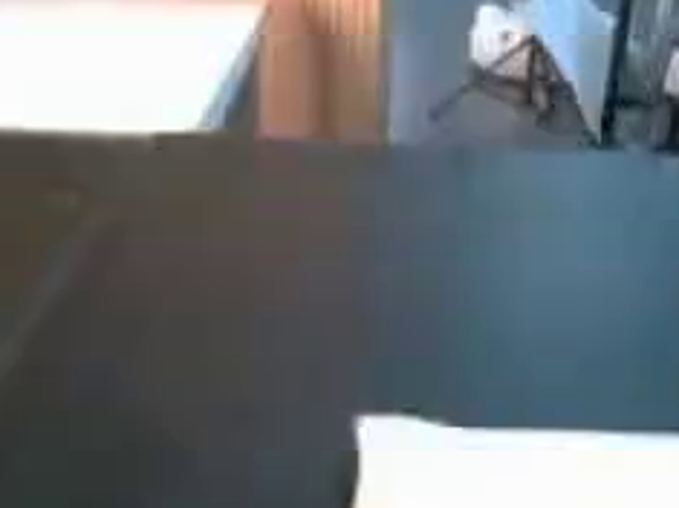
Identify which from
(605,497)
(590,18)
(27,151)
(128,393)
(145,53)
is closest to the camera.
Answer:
(605,497)

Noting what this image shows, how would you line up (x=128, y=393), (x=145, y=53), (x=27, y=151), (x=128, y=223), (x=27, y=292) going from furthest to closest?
(x=145, y=53) > (x=27, y=151) > (x=128, y=223) > (x=27, y=292) > (x=128, y=393)

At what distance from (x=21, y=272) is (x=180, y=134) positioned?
20.3 centimetres

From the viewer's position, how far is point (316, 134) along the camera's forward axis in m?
1.152

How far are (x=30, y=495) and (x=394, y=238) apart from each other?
239 mm

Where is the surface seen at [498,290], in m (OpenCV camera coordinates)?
(0.070, 0.017, 0.428)

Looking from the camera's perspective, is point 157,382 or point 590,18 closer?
point 157,382

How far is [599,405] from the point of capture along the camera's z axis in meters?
0.348

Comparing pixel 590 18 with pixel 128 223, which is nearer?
pixel 128 223

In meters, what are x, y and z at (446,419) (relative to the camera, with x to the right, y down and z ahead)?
(0.037, 0.059, 0.334)

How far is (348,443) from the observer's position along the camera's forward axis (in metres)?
0.320

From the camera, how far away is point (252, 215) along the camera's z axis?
49.7 cm

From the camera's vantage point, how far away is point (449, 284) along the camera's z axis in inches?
17.01

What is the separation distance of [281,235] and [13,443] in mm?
196

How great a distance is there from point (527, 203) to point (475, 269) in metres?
0.090

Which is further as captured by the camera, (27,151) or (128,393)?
(27,151)

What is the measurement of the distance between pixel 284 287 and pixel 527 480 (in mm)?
161

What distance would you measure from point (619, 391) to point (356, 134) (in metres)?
0.747

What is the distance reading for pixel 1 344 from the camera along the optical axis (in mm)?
371

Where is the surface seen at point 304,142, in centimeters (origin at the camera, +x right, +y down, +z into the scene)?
(-2.2, -6.7, 59.5)

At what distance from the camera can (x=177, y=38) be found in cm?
86.9

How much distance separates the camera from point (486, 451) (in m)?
0.312

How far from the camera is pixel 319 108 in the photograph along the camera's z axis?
3.767 feet
